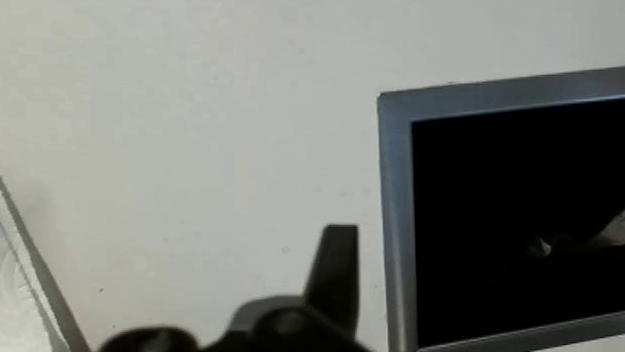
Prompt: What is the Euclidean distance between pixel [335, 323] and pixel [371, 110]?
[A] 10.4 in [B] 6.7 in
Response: A

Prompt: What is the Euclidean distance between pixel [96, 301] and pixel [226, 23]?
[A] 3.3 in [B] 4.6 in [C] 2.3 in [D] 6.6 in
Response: D

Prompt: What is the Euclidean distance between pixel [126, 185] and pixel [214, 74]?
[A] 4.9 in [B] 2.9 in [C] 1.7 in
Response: B

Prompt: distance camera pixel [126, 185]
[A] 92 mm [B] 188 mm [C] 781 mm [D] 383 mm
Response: D

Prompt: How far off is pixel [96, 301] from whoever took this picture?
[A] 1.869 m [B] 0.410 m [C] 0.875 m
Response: B

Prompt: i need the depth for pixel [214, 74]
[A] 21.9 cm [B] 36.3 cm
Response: B

